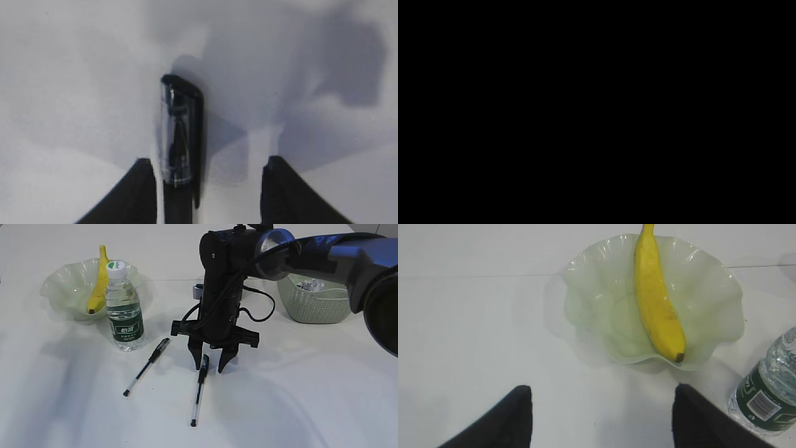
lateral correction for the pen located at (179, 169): Left: 0.9 centimeters
